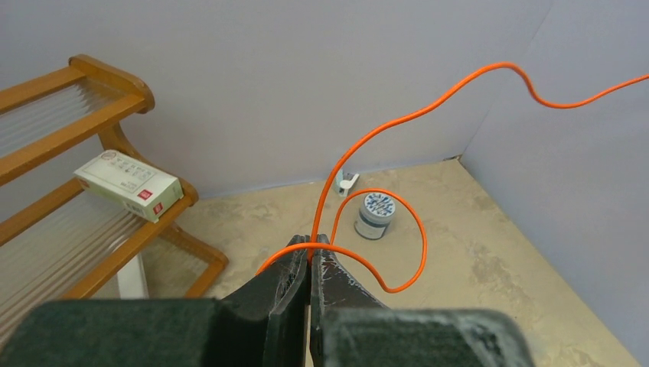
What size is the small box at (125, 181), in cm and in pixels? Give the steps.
Real size ~ 11.9 cm
Endpoints: (86, 163), (173, 203)
Apparent size = sqrt((173 - 86)**2 + (203 - 163)**2) = 96 px
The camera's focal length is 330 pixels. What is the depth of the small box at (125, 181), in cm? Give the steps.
Depth = focal length * real size / apparent size = 330 * 11.9 / 96 = 40.9 cm
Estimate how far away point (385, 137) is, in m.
0.718
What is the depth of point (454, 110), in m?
0.740
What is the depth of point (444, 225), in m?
0.694
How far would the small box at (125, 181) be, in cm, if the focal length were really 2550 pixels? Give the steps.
Depth = focal length * real size / apparent size = 2550 * 11.9 / 96 = 316.1 cm
